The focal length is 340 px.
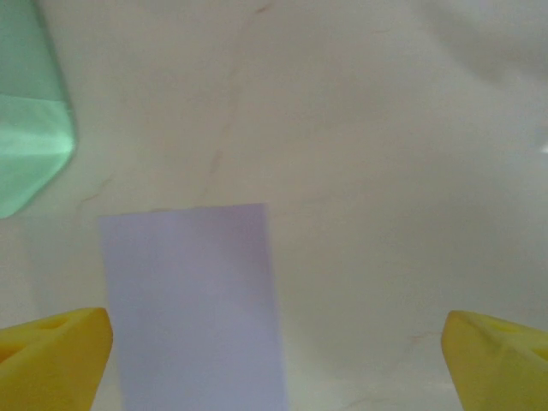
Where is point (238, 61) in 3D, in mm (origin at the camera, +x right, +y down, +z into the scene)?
(-22, -94, 219)

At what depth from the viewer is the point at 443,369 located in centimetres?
17.2

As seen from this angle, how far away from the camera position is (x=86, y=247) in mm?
334

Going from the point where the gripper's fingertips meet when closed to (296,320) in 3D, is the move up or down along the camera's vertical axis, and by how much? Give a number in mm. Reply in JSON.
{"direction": "down", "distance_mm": 40}

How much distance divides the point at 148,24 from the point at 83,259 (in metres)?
0.231

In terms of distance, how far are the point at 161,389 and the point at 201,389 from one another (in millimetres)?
51

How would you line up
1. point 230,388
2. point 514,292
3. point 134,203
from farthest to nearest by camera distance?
point 134,203 > point 230,388 > point 514,292

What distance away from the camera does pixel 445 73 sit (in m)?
0.158

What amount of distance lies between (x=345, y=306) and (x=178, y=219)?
141 millimetres

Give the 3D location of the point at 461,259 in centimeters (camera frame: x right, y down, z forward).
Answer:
(9.2, 2.6, 16.2)

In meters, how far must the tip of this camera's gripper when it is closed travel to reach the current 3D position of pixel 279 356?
0.147

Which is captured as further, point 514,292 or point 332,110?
point 332,110

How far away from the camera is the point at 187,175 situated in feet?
0.827

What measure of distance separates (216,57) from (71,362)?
0.665 ft

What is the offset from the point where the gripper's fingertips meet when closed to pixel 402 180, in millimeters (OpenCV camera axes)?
(66, -47, 79)

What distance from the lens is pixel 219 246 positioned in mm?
243

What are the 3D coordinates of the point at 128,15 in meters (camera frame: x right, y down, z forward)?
(-0.116, -0.153, 0.269)

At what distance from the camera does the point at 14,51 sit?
0.981 ft

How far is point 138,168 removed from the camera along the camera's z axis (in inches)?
11.06

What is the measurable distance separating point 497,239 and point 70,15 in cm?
38.4

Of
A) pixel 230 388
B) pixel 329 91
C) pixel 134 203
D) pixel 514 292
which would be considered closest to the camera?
pixel 514 292

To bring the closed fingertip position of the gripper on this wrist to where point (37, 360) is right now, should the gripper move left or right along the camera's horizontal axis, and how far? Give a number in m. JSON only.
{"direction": "left", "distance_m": 0.049}

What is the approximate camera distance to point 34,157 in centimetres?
31.2

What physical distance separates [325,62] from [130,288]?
0.250 metres

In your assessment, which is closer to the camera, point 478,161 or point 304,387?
point 478,161

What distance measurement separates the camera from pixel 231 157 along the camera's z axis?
0.229 metres

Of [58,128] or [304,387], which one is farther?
[58,128]
